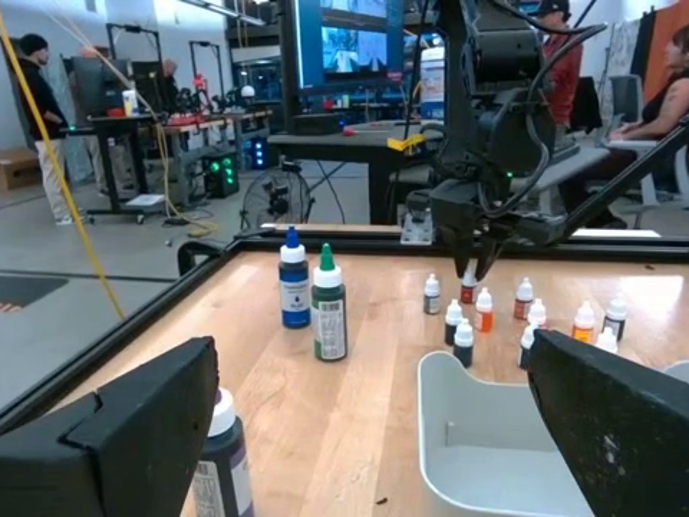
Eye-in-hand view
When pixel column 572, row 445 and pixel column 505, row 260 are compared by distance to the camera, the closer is pixel column 572, row 445.
